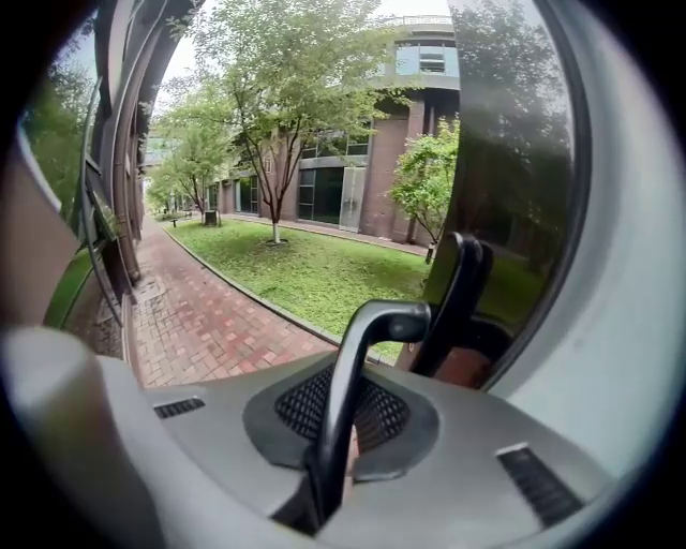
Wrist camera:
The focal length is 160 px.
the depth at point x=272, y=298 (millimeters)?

1973 millimeters from the camera.

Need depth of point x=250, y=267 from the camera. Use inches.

I'd say 107 inches.

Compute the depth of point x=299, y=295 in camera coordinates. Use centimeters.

About 210 centimeters.

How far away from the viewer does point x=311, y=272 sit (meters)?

The depth is 2.74 meters.

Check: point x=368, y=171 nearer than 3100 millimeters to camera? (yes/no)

No.

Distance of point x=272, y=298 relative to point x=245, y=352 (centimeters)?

I get 85 centimeters.

